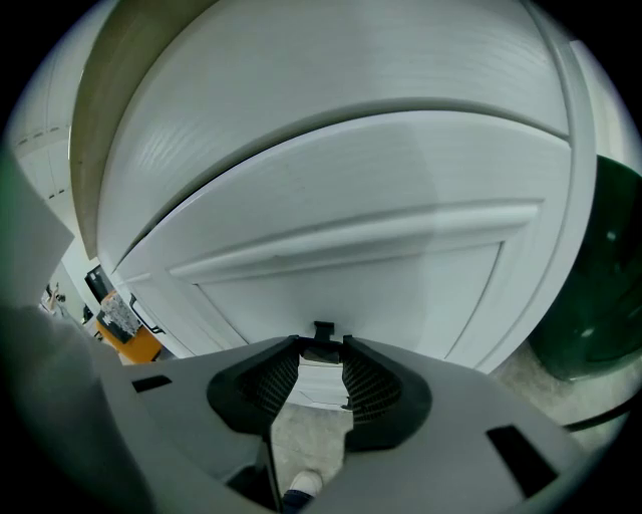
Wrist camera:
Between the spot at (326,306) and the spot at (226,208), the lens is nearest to the spot at (226,208).
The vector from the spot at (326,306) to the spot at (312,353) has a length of 4 centimeters.
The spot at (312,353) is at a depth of 10 centimeters.
